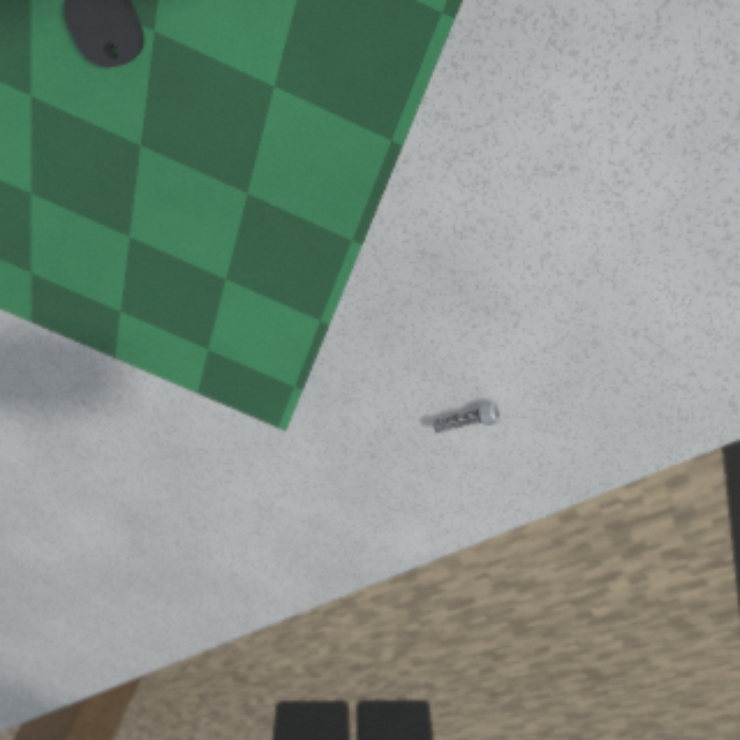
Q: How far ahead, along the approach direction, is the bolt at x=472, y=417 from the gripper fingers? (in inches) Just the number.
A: 6.2
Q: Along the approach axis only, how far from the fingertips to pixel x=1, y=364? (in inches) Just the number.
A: 8.5
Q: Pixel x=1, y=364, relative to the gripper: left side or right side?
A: left
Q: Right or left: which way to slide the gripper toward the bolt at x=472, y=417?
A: right
